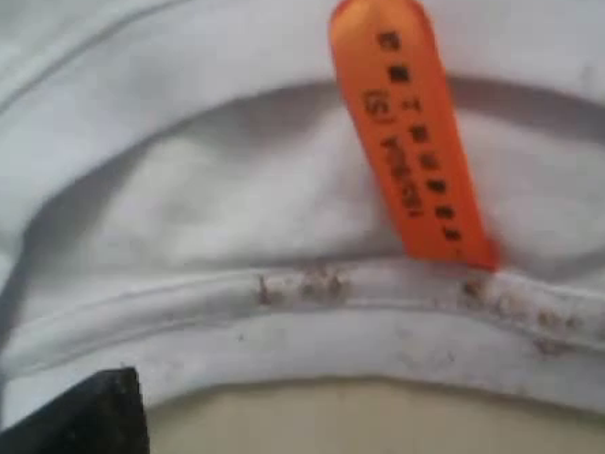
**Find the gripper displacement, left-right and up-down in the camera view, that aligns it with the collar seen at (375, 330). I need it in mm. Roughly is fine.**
6mm to the left and 9mm up should do it.

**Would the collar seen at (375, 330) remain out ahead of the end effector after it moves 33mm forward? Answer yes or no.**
No.

